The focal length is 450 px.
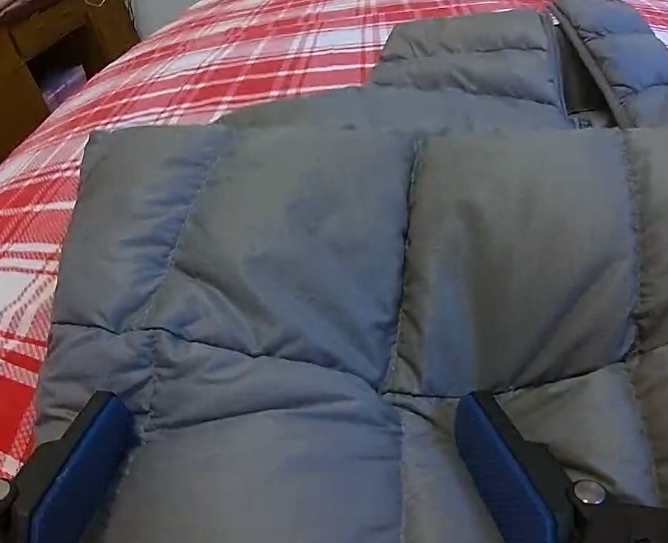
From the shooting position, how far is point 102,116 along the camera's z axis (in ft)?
1.223

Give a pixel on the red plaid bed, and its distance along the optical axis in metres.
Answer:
(285, 5), 0.559 metres

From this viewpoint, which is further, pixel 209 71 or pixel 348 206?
pixel 209 71

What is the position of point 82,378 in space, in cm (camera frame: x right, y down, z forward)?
(-6.7, 2.9, 10.7)

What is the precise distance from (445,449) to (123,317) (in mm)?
91

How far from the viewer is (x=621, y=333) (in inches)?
4.02

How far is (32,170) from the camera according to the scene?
0.324 metres

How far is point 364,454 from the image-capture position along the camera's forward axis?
0.339 ft

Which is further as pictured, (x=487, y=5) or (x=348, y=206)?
(x=487, y=5)

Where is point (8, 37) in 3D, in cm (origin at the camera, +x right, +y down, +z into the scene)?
(-111.6, -82.6, 113.7)

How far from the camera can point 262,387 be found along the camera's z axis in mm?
109

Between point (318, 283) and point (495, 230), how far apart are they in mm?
51

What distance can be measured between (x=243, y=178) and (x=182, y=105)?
24.6cm

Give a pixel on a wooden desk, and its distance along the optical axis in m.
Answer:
(12, 79), 1.186 m

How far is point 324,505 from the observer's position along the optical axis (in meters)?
0.090

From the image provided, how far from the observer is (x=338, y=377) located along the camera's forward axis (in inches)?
4.52

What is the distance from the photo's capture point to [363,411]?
0.367 feet

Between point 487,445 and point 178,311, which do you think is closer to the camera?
point 487,445

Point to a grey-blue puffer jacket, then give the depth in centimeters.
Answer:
[506,241], 11.8 centimeters

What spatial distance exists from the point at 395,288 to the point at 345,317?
0.055ft
